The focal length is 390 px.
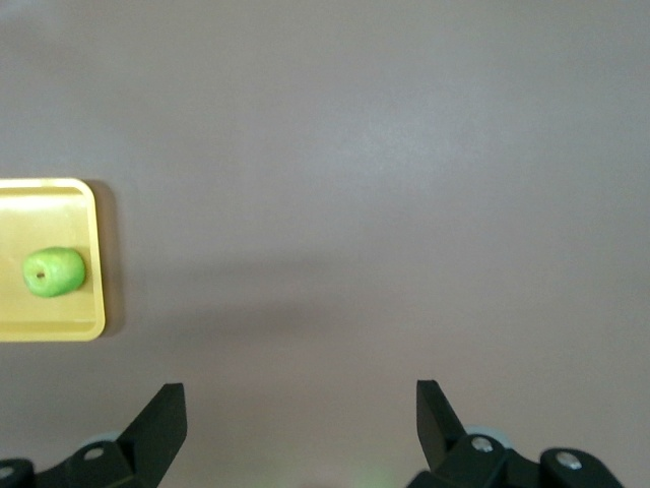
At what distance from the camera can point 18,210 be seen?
64.2cm

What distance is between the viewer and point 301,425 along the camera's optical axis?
26.81 inches

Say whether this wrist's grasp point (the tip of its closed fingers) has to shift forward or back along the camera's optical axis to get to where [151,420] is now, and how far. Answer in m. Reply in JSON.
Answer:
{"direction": "back", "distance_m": 0.043}

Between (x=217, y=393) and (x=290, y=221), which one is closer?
(x=290, y=221)

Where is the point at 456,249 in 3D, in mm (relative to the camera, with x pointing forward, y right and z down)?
(630, 207, 6)

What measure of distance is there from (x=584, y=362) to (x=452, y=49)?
0.549 meters

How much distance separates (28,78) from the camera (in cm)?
61.5

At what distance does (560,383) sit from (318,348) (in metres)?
0.411

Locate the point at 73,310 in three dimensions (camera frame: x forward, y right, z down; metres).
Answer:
(0.666, -0.434, 0.111)

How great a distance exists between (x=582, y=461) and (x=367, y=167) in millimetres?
552

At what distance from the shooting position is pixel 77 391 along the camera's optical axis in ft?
2.254

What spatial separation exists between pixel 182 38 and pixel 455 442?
0.668 m

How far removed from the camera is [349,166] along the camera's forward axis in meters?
0.618

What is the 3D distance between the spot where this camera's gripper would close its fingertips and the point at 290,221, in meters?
0.482

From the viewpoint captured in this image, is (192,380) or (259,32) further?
(192,380)

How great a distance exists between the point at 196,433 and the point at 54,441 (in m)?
0.262

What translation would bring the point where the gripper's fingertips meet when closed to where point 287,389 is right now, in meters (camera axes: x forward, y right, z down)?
(0.509, -0.057, 0.188)

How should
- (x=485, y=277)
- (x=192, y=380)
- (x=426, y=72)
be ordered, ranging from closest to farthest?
(x=426, y=72) → (x=485, y=277) → (x=192, y=380)

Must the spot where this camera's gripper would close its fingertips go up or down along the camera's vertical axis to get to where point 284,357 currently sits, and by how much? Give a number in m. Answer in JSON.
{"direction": "down", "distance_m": 0.129}

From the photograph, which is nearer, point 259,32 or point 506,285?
point 259,32

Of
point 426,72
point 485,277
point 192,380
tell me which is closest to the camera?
point 426,72

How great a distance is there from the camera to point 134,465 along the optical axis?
111mm

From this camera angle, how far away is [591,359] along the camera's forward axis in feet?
2.125

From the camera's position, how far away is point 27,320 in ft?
2.204

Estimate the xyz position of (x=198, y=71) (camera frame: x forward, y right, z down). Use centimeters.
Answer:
(60.5, -20.0, -26.9)

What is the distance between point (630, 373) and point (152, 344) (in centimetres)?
80.5

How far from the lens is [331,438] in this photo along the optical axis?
2.239 feet
